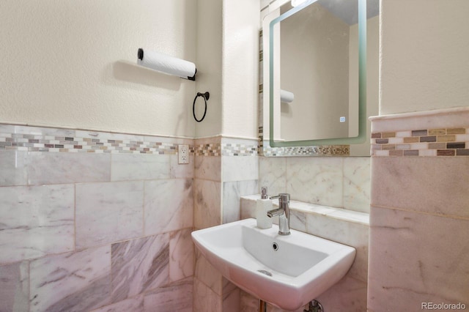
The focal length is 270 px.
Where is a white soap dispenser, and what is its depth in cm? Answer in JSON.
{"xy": [263, 210], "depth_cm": 115.1}
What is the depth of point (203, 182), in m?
1.40
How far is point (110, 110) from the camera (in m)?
1.21
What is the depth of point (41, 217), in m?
1.06
